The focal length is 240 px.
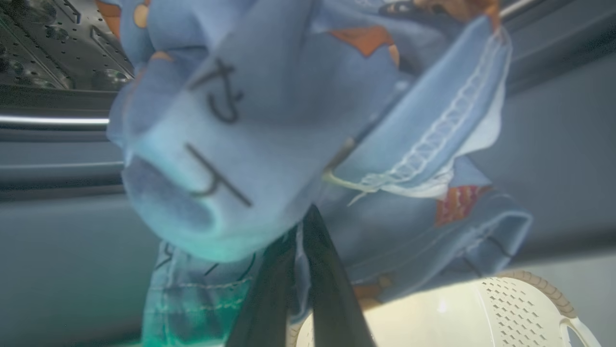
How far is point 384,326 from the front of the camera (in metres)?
0.346

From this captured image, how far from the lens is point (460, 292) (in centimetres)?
33.4

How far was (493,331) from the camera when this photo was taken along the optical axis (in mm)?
306

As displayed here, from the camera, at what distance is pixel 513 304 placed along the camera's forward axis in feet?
0.843

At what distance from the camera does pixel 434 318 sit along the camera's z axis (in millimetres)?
336

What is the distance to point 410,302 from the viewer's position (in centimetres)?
34.7

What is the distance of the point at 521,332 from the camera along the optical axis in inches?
9.73

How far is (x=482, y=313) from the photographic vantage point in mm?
322

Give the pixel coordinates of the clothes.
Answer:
(269, 121)
